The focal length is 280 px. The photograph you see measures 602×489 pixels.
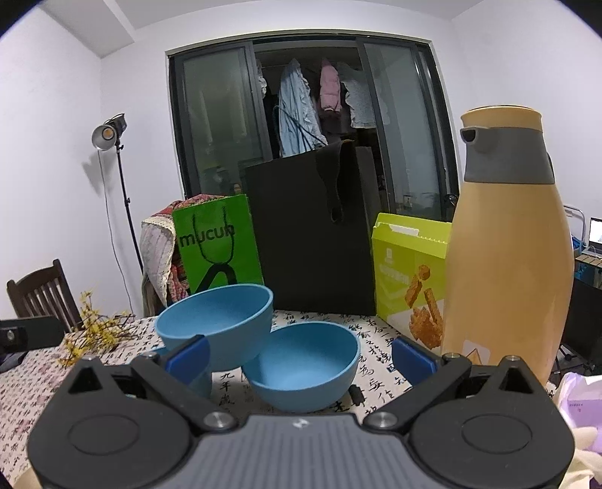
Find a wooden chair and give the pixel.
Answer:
[38, 293]

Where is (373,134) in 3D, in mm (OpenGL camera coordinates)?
(799, 1526, -2790)

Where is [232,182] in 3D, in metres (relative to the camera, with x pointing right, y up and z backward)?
(-0.542, 0.694, -2.064)

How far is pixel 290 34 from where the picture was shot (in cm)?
171.3

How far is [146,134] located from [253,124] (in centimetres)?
83.1

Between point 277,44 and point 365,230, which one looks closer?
point 365,230

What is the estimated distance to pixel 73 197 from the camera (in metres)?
1.274

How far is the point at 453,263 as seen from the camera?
9.12 inches

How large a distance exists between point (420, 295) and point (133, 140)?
2149 mm

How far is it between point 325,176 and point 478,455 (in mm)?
500

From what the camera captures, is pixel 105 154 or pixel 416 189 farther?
pixel 416 189

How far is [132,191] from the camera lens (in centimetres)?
168.4

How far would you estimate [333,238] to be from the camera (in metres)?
0.530

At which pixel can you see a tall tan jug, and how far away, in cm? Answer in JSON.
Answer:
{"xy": [507, 256], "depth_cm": 17.3}

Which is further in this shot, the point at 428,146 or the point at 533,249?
the point at 428,146

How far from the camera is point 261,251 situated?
0.624 metres

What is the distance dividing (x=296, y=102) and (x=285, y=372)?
2.693 metres

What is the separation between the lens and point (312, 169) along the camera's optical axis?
0.508m

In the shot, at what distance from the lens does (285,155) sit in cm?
262.3
